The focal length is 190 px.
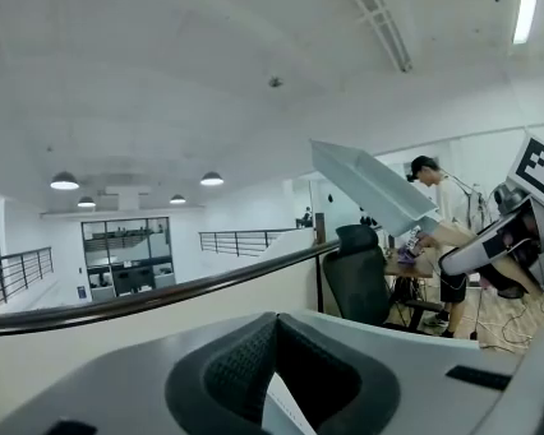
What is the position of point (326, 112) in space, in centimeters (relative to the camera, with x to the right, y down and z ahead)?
(103.7, -201.4, 337.6)

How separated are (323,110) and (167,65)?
2788 mm

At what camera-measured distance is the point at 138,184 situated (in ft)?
17.718

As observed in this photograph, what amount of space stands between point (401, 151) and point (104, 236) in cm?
789.4

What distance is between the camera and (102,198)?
476.8 cm

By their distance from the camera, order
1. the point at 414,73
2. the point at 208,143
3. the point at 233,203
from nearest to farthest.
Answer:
1. the point at 414,73
2. the point at 208,143
3. the point at 233,203

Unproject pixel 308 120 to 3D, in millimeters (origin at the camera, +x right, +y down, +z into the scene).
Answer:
(736, -1976, 3652)

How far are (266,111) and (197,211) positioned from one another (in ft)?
13.521

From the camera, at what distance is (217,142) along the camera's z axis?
192.49 inches

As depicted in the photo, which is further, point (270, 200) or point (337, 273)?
point (270, 200)

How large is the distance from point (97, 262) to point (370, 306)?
717.4cm

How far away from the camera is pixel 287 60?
2465mm

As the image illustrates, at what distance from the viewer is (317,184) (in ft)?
18.860

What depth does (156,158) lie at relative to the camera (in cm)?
481.5

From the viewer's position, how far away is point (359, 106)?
2.948 metres

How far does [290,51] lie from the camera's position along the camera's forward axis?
2274 mm

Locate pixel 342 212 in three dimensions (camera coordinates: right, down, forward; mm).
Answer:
(2037, -149, 5361)

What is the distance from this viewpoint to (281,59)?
242.3cm

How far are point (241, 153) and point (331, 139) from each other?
8.418 feet

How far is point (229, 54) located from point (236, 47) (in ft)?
0.536

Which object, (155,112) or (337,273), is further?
(155,112)

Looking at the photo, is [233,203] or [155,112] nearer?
[155,112]

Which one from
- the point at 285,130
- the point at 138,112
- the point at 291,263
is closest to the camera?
the point at 291,263
